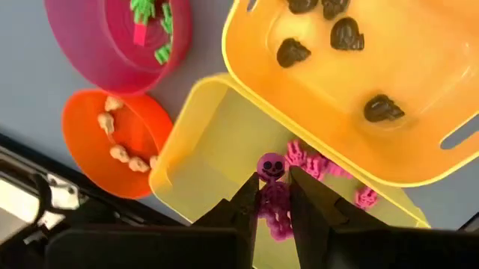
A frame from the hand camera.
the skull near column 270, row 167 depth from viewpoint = 0.104 metres.
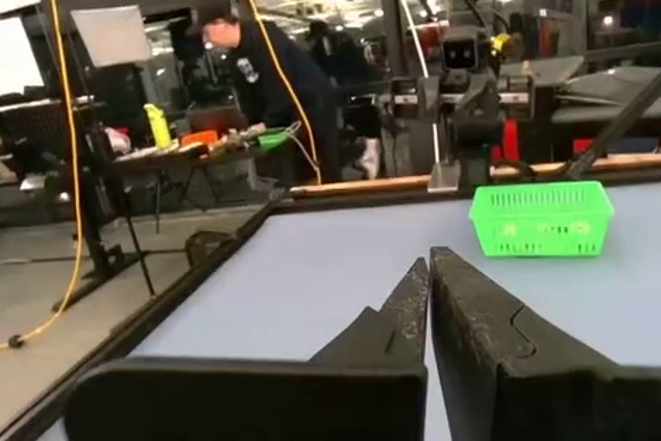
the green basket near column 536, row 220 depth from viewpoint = 0.504 metres.
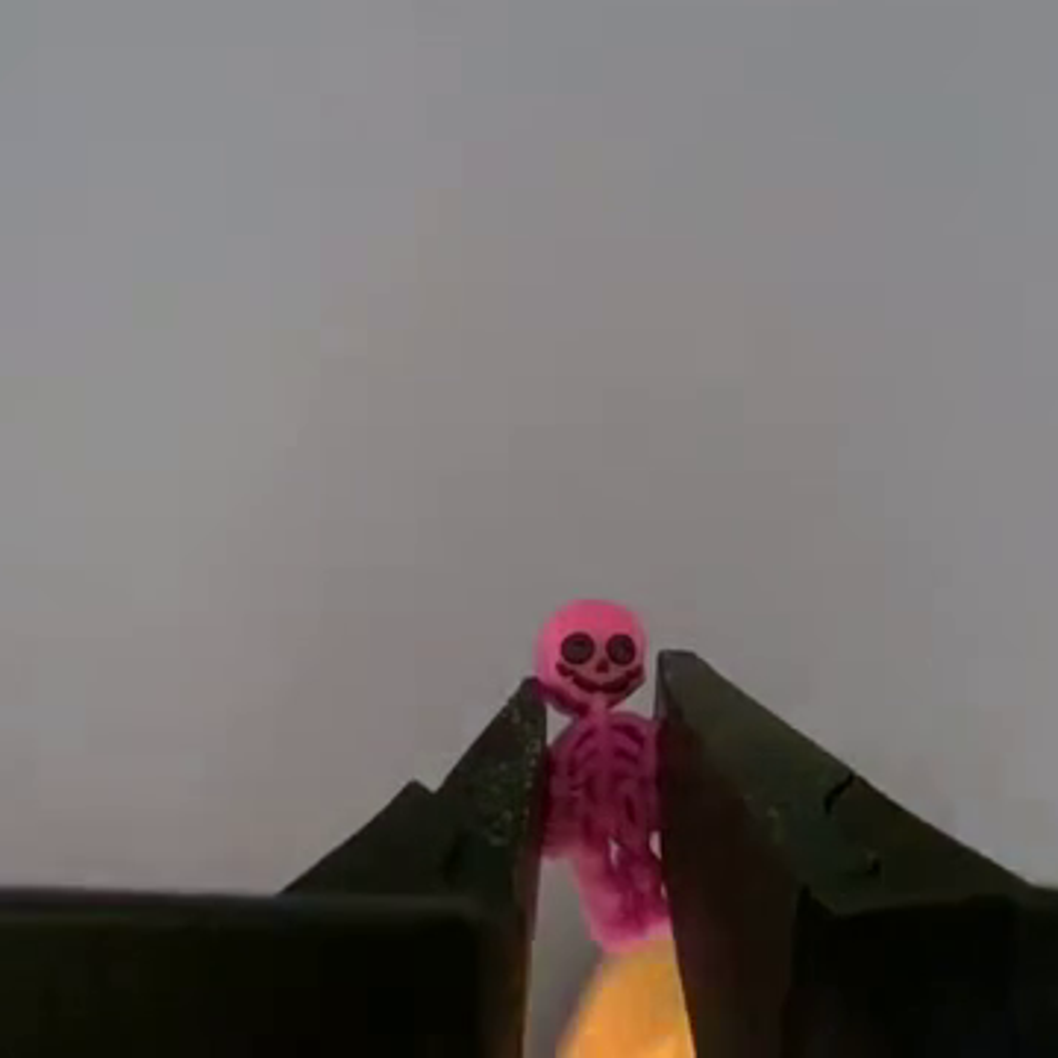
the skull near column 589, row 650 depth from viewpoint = 0.105 metres.
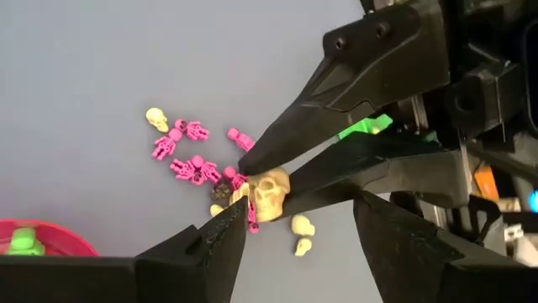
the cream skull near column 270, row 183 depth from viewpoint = 0.104 metres.
